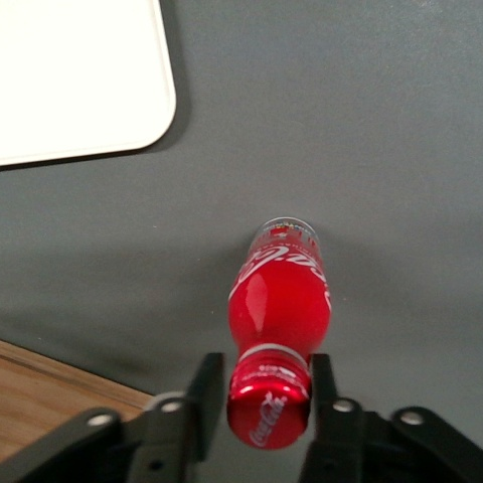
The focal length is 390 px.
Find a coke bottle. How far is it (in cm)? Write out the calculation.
Position in the image: (278, 299)
Edges: (231, 332), (325, 333)
Apparent size = √((325 - 231)² + (333 - 332)²) = 94 px
Physical size ≈ 4.3 cm
Depth = focal length × physical size / apparent size = 390 × 4.3 / 94 = 17.8 cm
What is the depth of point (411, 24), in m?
0.256
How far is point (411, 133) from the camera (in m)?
0.275
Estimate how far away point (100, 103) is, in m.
0.266
